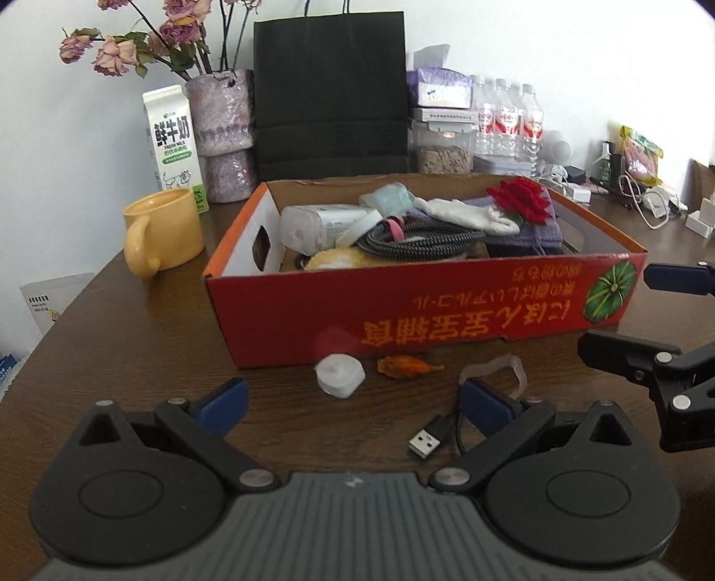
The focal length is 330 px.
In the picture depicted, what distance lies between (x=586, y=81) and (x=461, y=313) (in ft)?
2.60

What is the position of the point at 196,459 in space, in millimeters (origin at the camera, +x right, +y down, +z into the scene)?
(-38, 38, 66)

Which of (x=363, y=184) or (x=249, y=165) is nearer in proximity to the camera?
(x=363, y=184)

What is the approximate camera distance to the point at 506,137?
1.871ft

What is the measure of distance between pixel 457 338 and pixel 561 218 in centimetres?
21.4

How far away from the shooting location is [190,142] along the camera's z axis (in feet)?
1.49

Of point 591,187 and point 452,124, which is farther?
point 591,187

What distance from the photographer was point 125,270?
0.36 metres

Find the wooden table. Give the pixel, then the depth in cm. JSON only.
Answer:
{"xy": [112, 335], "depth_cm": 24.7}

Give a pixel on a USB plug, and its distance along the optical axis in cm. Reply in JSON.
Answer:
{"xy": [427, 441], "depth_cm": 15.5}

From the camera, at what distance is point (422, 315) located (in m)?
0.20

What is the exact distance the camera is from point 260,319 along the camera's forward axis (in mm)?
188

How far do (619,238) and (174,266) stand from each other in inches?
18.21

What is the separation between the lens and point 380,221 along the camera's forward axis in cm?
24.2

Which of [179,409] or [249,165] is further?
[249,165]

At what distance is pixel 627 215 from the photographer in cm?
49.3

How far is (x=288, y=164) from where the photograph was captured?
1.739ft

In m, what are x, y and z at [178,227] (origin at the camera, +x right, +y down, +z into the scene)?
(-0.200, -0.080, 0.335)

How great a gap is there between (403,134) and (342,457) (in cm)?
50.4

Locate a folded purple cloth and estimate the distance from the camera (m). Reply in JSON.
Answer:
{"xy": [527, 228], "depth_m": 0.252}
